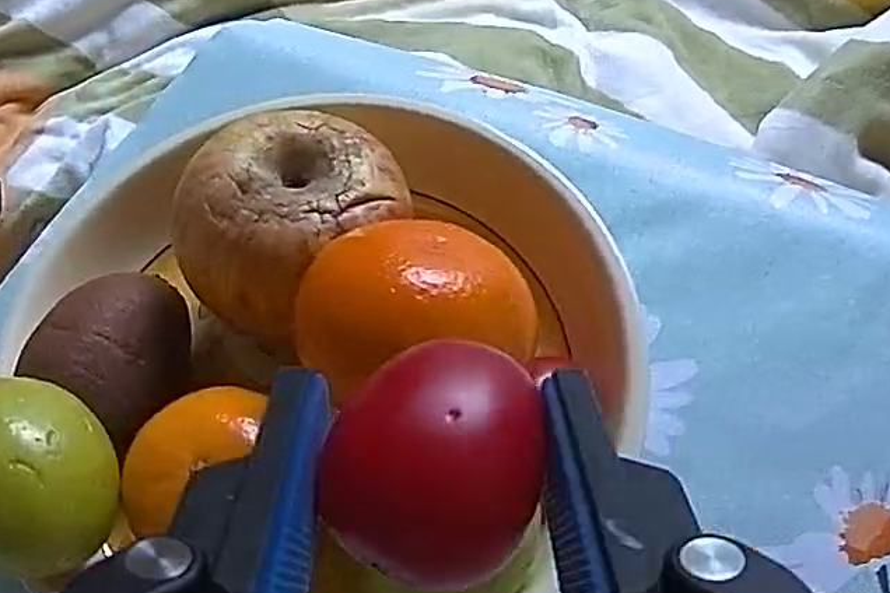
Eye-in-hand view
Estimate the distance that separates the green apple at 14,466 and the red fruit at 434,460.
132 millimetres
The red fruit at 434,460 less wide than 68 millimetres? Write 1 for yes and 0 for no.
1
Does the green apple at 14,466 or the red fruit at 434,460 sit farther from the camera?
the green apple
